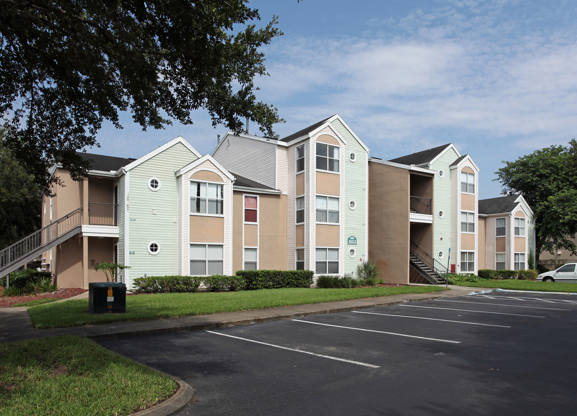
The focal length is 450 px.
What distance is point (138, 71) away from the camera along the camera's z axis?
905 cm

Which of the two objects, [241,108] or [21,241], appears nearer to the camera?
[241,108]

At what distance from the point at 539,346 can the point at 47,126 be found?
480 inches

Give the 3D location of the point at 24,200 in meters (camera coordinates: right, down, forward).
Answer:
(-21.03, -0.58, 35.56)

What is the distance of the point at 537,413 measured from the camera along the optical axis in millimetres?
5516

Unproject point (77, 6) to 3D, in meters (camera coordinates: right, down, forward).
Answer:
(-4.05, -3.88, 8.58)

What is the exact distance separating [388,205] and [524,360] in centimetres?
2129

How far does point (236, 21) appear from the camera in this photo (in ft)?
25.8

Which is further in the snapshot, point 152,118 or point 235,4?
point 152,118

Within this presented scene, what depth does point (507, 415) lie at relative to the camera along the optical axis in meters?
5.47

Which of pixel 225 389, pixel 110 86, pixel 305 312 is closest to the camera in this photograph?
pixel 225 389

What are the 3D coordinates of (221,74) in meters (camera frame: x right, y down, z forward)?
(-1.26, -2.51, 8.40)

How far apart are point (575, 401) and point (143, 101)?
944 centimetres

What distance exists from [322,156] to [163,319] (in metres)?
16.1

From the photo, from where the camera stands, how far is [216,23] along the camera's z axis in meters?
7.65

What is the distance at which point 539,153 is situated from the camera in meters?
40.9

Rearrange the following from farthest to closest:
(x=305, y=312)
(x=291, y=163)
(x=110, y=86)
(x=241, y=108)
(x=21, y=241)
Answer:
(x=291, y=163)
(x=21, y=241)
(x=305, y=312)
(x=110, y=86)
(x=241, y=108)

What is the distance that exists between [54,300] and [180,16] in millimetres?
14086

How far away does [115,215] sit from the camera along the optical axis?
23.5 m

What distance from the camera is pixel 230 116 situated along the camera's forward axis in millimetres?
8680

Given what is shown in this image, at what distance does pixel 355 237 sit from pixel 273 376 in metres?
20.8

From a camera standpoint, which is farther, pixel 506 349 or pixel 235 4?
pixel 506 349

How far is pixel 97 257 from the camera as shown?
2353cm
